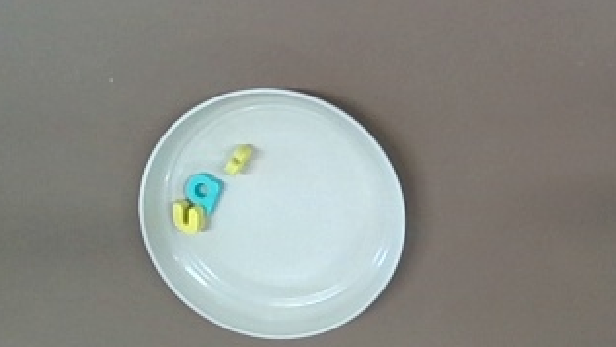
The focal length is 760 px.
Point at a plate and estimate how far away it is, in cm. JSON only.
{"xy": [299, 248], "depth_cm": 58.9}
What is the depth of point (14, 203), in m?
0.59
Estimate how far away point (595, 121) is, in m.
0.56
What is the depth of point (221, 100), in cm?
54.3
